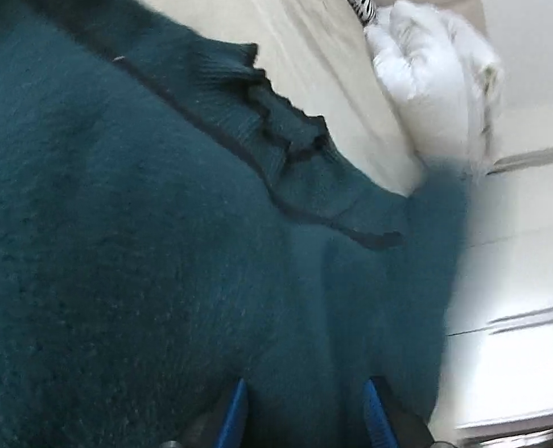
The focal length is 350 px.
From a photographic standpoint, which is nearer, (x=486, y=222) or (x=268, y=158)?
(x=268, y=158)

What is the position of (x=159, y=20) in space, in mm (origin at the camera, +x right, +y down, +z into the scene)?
(-57, -101, 143)

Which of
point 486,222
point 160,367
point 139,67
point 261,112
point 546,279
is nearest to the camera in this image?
point 160,367

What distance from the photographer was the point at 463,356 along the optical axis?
64.08 inches

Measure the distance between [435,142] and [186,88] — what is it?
1.160m

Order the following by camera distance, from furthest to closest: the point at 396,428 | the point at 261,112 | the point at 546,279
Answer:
the point at 546,279 > the point at 261,112 > the point at 396,428

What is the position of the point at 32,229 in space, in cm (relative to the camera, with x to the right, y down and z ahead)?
(-6.3, -0.2, 7.5)

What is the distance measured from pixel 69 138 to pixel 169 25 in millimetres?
94

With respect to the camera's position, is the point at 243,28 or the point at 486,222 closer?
the point at 243,28

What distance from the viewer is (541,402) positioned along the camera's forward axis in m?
1.247

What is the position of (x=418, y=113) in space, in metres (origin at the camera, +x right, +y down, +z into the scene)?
(0.441, -0.372, 1.027)

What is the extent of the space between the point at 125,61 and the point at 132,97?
0.021 meters

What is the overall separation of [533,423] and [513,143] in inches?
68.61

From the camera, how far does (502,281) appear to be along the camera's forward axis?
5.397ft

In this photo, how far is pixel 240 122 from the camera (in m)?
0.188

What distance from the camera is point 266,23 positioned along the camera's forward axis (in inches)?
11.71

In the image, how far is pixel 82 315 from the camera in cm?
8.2

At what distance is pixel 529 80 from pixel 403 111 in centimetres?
154.2

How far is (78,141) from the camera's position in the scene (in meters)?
0.093

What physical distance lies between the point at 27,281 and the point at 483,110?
1.326m

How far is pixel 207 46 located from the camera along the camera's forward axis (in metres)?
0.169

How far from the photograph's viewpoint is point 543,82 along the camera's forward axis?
1.711 metres
